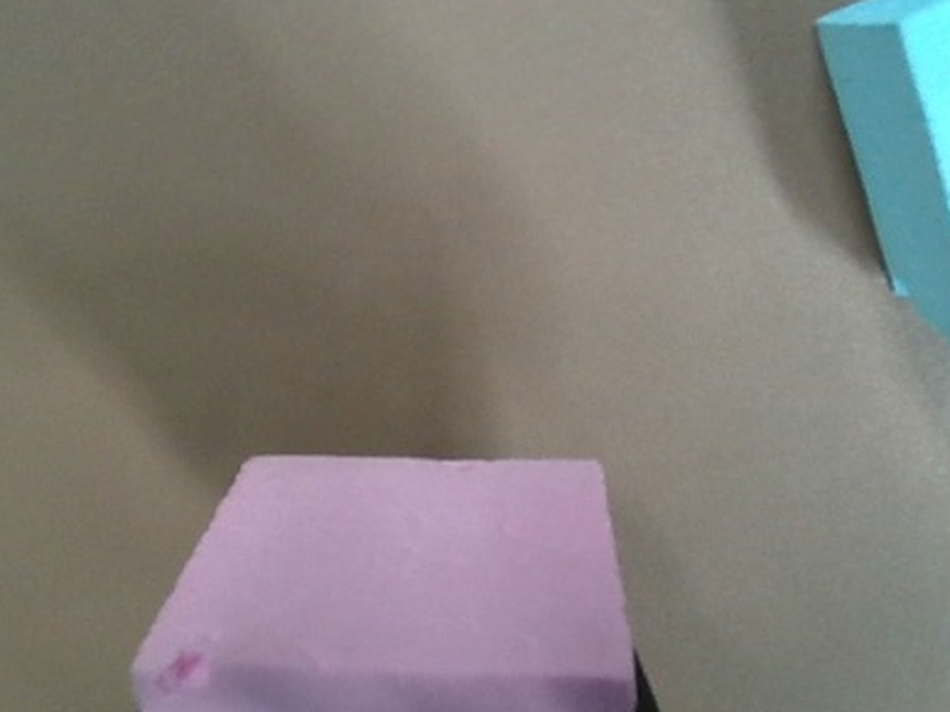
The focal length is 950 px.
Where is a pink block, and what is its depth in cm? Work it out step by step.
Pixel: (386, 676)
Opposite edges: (138, 696), (634, 696)
Span in the image = 634 - 138 = 496 px
True span ≈ 6.2 cm
Distance = focal length × true span / span in the image = 950 × 6.2 / 496 = 11.9 cm
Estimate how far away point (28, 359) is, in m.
0.235
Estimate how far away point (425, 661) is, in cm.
11.7
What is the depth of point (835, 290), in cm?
20.5
